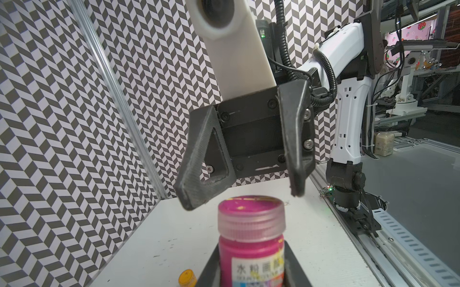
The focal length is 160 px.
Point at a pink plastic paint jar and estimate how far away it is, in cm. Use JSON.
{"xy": [257, 254], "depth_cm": 6.7}
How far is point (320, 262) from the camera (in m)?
0.352
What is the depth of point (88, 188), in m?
0.489
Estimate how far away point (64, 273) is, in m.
0.402
